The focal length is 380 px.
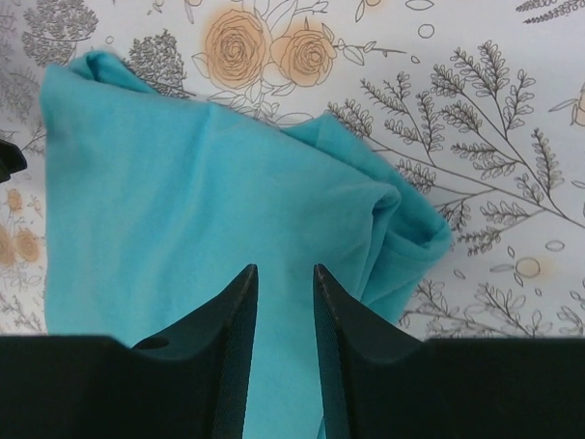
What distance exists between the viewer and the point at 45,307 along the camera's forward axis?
0.278 m

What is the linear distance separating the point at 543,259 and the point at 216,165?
0.511 ft

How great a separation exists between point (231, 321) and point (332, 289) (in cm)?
3.6

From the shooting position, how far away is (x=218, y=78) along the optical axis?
20.6cm

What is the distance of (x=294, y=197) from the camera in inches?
7.05

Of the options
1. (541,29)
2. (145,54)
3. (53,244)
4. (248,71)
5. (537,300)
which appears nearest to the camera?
(541,29)

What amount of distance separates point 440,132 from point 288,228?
0.081 metres

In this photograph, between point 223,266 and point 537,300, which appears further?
point 223,266

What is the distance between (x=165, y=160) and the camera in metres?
0.207

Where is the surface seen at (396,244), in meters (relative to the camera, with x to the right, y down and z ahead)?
(0.046, 0.011, 0.170)

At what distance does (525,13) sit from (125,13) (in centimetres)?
20.8

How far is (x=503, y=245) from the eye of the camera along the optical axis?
0.545 ft

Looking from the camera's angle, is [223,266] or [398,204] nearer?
[398,204]

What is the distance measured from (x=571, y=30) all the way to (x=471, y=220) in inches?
3.13

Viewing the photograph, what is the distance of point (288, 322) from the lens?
0.191 metres

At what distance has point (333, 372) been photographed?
77 millimetres

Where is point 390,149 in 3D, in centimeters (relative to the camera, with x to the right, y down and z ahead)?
(4.6, -3.3, 17.7)

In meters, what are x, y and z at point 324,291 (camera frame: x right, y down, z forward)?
(0.009, 0.021, 0.111)

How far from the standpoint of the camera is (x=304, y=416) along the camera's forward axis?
19.6 centimetres

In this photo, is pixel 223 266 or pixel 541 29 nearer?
pixel 541 29

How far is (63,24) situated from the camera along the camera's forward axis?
0.801 ft

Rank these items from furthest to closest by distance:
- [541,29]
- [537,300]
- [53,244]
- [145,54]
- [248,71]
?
1. [53,244]
2. [145,54]
3. [248,71]
4. [537,300]
5. [541,29]

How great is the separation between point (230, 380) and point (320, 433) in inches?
5.67
